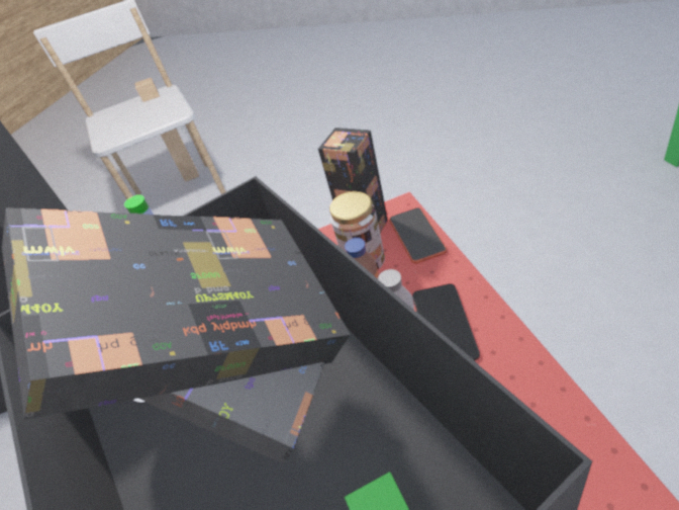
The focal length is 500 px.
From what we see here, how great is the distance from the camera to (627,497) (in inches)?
21.95

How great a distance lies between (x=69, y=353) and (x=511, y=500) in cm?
49.6

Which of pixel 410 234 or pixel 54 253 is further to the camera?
pixel 410 234

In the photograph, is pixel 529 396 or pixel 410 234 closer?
pixel 529 396

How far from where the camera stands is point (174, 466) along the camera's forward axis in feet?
2.341

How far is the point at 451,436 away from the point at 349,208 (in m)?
0.380

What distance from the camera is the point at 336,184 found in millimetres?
890

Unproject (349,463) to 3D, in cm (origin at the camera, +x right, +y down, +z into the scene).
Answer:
(1.3, 27.3, 65.9)

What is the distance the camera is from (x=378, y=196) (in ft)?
3.058

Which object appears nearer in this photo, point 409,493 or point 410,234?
point 409,493

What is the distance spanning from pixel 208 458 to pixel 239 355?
0.964ft

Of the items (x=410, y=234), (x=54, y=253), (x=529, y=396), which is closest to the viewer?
(x=54, y=253)

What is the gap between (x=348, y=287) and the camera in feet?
2.260

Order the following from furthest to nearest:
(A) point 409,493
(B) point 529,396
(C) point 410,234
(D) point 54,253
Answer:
(C) point 410,234 > (B) point 529,396 > (A) point 409,493 > (D) point 54,253

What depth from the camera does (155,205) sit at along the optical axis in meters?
2.607

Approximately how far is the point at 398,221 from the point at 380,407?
0.391m

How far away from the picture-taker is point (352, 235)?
2.711 ft

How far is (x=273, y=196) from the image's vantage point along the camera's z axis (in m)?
0.759

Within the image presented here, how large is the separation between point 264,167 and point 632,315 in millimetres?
1839

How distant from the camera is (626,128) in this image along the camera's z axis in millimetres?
2246

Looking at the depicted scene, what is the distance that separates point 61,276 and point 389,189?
6.273 feet

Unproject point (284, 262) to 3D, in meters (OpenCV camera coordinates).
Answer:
(-0.067, 0.009, 0.623)

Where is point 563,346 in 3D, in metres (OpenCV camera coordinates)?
(0.701, 0.285, 1.533)
